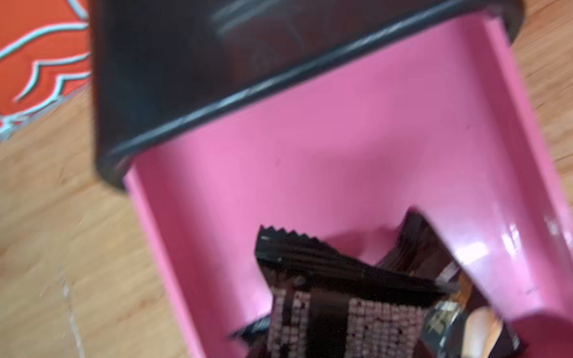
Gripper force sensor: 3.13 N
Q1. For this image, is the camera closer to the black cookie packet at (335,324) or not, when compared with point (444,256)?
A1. yes

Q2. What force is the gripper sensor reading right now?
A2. The gripper force sensor reads 3.13 N.

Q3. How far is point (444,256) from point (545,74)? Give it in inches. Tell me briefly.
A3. 8.8 inches or so.

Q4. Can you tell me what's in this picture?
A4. A pink drawer with a black front is pulled open over a wooden surface, with dark shiny wrapped packets inside and part of something orange-red in the corner.

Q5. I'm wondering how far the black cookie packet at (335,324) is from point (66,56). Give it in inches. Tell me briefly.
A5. Close to 19.9 inches.

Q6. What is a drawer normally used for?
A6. Storing small things

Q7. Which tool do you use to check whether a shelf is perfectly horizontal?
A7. A spirit level

